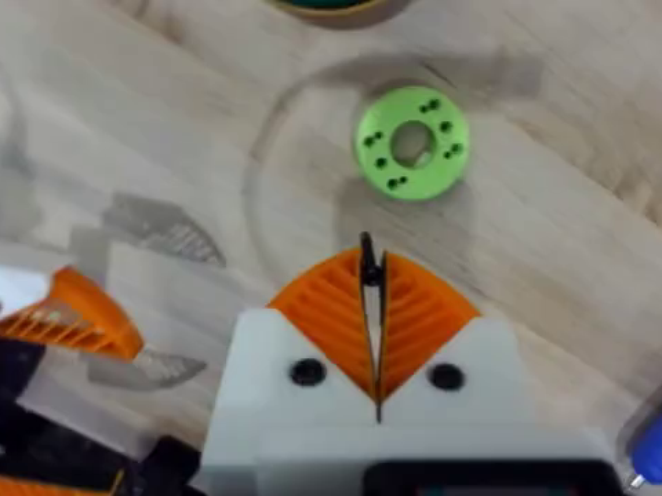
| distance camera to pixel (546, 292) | 0.441 meters |
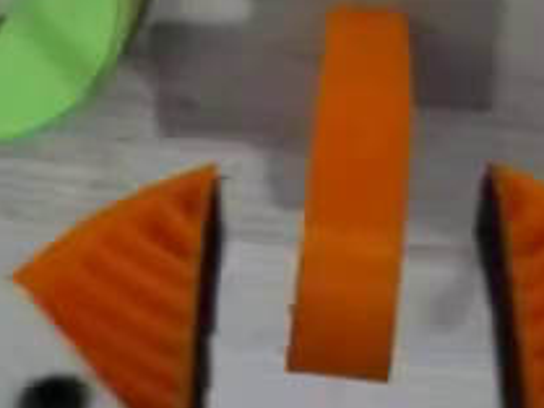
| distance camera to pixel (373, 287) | 0.172 meters |
